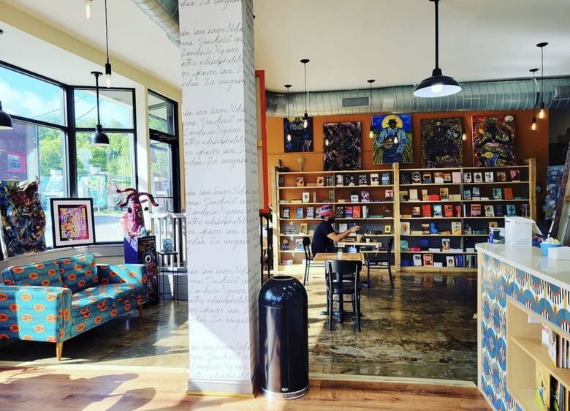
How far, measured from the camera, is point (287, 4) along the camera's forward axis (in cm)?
463

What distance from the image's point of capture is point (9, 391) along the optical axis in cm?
337

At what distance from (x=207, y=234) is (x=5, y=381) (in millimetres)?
2411

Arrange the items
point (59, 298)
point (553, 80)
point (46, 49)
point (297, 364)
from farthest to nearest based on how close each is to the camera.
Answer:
point (553, 80) > point (46, 49) > point (59, 298) > point (297, 364)

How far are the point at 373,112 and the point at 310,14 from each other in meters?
3.93

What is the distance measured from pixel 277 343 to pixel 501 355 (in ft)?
5.42

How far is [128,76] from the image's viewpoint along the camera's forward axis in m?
6.63

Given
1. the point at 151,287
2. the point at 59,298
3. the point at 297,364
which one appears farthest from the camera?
the point at 151,287

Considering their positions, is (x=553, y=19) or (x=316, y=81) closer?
(x=553, y=19)

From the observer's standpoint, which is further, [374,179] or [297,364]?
[374,179]

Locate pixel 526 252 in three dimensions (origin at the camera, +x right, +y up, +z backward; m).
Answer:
(1.80, -0.35, -2.86)

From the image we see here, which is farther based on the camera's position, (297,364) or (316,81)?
(316,81)

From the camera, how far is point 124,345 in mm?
4582

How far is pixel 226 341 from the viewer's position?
128 inches

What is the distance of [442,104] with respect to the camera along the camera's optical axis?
25.7ft

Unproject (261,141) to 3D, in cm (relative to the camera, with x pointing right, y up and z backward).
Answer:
(-26, 72, -431)

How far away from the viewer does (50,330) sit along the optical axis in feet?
13.3

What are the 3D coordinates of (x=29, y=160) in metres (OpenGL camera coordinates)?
(-3.92, 0.69, -5.91)

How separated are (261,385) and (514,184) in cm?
808

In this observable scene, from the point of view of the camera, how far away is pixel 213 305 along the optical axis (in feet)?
10.7

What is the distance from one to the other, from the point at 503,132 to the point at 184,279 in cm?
765

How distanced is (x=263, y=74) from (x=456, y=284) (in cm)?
582

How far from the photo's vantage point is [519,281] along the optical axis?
2.50 meters
